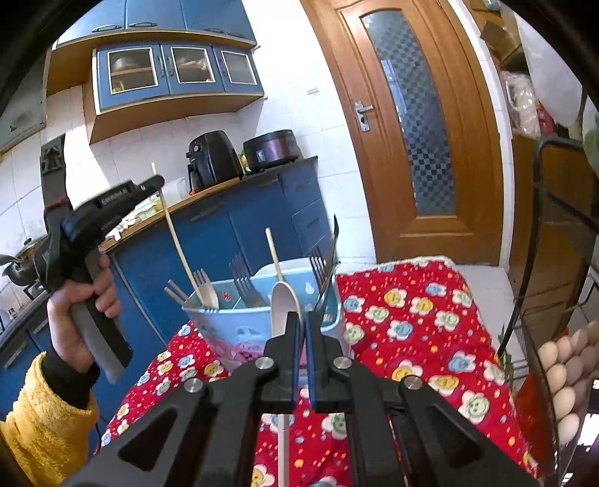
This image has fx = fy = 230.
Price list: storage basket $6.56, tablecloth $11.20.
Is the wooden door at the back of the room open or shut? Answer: Shut
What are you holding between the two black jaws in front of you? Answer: A spoon
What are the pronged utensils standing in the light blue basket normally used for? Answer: Eating food
Could you work out the distance between the spot at pixel column 356, row 194 and the red flowered cloth near column 412, row 322 (cm)? Answer: 121.0 cm
Depth of the red flowered cloth near column 412, row 322 from the viewer (cm)? Answer: 31.1 cm
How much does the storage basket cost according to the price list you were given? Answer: $6.56
Is the spot at pixel column 251, row 83 more distant from the camera than 50 cm? Return a boolean. Answer: true
